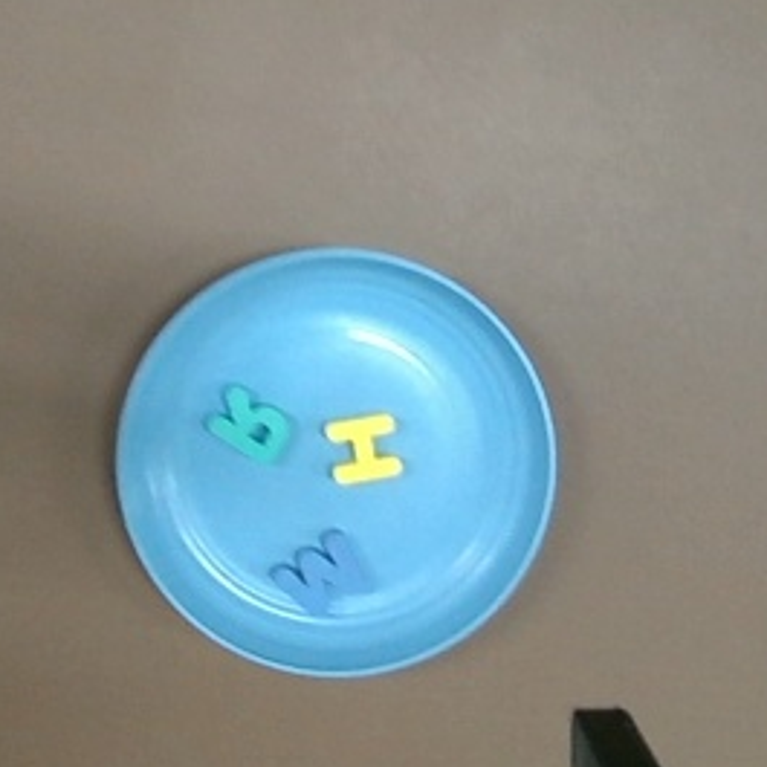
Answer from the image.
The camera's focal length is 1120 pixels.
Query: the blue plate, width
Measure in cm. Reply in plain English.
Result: Side to side, the width of the blue plate is about 19.7 cm.
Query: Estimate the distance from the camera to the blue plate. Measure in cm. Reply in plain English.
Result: The range from the camera to the blue plate is 51.8 cm.
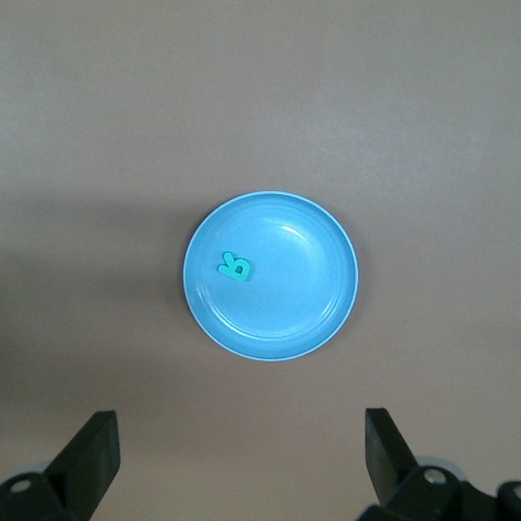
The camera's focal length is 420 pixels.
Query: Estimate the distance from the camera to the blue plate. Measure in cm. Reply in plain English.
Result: The range from the camera to the blue plate is 48.9 cm.
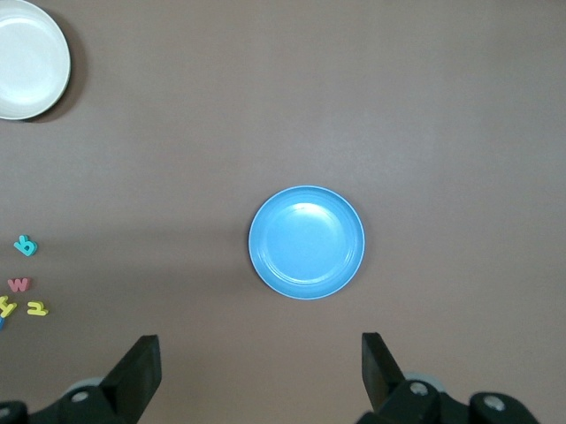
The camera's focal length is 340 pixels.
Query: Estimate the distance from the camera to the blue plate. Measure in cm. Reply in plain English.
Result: The range from the camera to the blue plate is 60.1 cm.
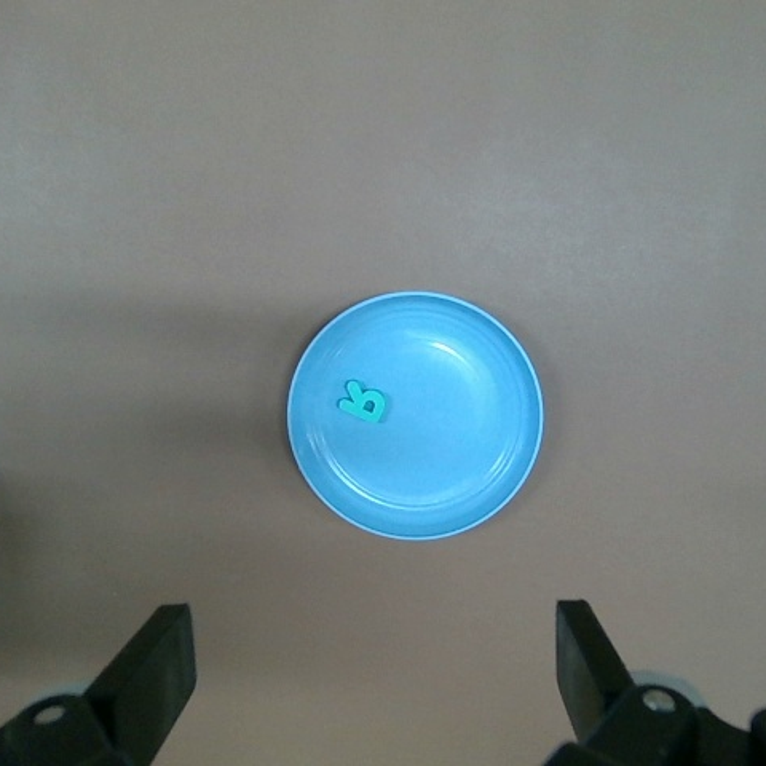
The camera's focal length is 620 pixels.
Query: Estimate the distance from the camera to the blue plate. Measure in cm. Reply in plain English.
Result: The range from the camera to the blue plate is 49.5 cm.
